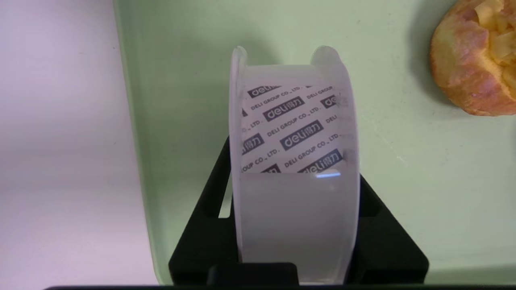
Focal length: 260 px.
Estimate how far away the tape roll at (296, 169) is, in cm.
7.5
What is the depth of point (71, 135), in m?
0.17
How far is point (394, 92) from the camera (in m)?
0.17
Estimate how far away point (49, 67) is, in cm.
16.6
